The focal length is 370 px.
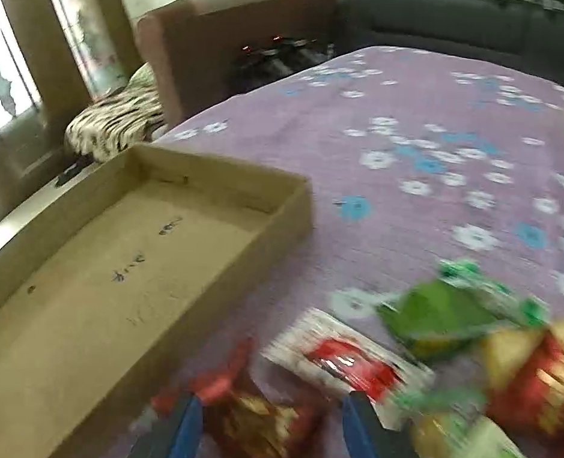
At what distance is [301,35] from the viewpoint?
1.518 meters

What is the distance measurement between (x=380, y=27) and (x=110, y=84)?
2.479 meters

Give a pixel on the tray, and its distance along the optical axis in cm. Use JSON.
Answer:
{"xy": [299, 198], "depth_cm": 22.2}

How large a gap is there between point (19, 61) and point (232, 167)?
3091 millimetres

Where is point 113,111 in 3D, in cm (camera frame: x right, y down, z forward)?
(-105.1, -79.4, 211.3)

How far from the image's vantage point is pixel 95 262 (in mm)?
260

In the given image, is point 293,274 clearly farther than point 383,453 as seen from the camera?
Yes

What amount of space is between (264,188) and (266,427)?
0.535 feet

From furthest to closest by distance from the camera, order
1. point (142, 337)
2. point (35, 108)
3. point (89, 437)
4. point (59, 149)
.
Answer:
point (59, 149)
point (35, 108)
point (142, 337)
point (89, 437)

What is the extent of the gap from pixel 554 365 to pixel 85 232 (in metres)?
0.348

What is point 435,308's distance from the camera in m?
0.144

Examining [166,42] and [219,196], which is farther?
[166,42]

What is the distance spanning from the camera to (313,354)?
6.34 inches

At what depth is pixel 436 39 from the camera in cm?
121.2

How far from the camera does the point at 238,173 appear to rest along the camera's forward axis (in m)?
0.262

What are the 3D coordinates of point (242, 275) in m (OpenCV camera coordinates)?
(-0.022, 0.025, 0.201)

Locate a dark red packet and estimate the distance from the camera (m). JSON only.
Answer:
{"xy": [263, 432], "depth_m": 0.123}

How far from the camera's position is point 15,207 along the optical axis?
96.29 inches

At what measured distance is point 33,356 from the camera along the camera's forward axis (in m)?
0.196
